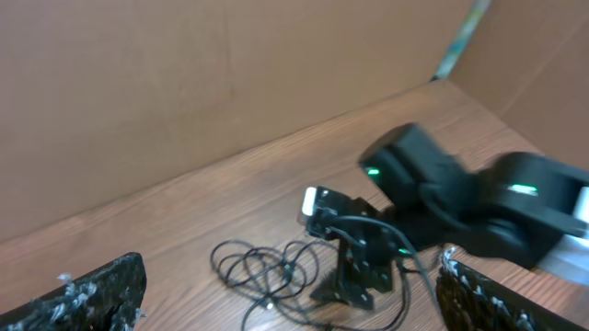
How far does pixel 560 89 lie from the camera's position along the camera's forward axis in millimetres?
741

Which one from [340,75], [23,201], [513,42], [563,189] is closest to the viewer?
[563,189]

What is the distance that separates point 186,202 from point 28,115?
314mm

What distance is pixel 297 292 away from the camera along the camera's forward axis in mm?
565

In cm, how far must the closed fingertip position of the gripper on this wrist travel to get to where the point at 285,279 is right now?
51.9

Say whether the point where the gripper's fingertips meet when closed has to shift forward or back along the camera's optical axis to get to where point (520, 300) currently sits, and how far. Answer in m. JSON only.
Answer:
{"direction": "back", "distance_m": 0.028}

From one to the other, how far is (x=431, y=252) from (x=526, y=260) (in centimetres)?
43.2

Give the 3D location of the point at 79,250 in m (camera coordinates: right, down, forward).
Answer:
(-0.430, 0.168, 0.589)

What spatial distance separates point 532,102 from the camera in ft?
2.66

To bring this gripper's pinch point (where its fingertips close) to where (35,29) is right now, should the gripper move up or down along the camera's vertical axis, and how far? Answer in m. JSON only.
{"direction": "up", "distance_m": 0.210}

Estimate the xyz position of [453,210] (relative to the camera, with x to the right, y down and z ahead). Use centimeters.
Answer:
(13.7, 3.8, 25.8)

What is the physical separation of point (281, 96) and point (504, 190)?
54.1cm

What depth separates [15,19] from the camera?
0.37 m

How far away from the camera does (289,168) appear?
2.434 feet

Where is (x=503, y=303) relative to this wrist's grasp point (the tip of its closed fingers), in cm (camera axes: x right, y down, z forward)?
(4.9, -0.2, -2.8)

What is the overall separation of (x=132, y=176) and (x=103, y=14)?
34.2 centimetres

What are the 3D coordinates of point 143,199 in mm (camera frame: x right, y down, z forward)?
(-342, 74, 667)

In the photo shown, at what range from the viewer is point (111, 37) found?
0.43m

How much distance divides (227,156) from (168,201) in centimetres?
17.6

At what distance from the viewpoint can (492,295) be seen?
0.234 feet

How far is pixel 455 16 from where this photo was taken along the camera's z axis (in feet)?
2.64

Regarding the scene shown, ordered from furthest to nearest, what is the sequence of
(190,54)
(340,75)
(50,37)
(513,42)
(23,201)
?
(513,42), (340,75), (23,201), (190,54), (50,37)

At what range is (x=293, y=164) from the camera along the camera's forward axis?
751 millimetres

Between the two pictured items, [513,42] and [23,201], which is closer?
[23,201]

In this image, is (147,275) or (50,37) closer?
(50,37)

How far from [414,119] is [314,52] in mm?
404

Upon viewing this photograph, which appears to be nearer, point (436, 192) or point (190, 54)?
point (436, 192)
